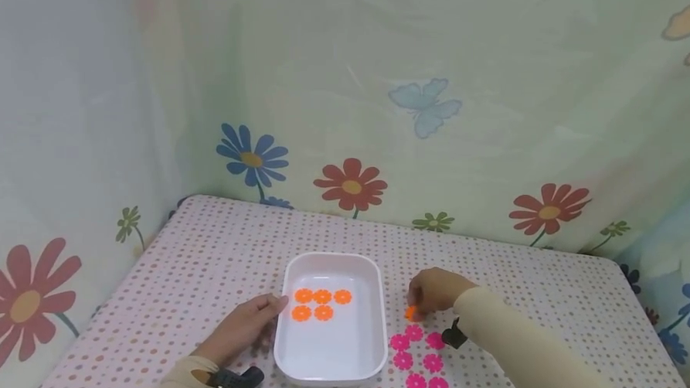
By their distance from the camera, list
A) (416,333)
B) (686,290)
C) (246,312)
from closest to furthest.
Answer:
(246,312)
(416,333)
(686,290)

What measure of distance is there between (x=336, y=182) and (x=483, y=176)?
0.30 meters

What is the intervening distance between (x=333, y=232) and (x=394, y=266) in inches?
6.29

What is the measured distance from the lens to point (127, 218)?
0.66 m

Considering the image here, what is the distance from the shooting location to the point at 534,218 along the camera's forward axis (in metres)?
0.77

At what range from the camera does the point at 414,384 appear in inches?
21.46

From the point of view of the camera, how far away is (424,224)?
2.719 ft

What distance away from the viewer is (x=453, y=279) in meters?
0.57

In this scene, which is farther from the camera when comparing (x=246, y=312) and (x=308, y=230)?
(x=308, y=230)

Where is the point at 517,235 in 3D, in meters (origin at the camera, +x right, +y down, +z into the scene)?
(0.400, 0.107, 0.812)

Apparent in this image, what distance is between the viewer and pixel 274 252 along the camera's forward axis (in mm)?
749

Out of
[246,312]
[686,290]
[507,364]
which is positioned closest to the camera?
[507,364]

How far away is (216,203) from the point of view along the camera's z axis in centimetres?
85.5

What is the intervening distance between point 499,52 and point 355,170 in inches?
13.52

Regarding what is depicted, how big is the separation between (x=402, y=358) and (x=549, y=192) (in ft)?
1.53

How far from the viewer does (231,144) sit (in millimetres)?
769

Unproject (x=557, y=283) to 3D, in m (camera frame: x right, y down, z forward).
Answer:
(0.455, 0.213, 0.735)

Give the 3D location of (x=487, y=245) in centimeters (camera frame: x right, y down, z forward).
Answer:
(32.7, 13.2, 81.0)

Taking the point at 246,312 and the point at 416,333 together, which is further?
the point at 416,333

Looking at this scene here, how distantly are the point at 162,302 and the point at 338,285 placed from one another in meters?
0.30

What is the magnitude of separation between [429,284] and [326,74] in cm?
41.4

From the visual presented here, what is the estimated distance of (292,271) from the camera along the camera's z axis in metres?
0.68
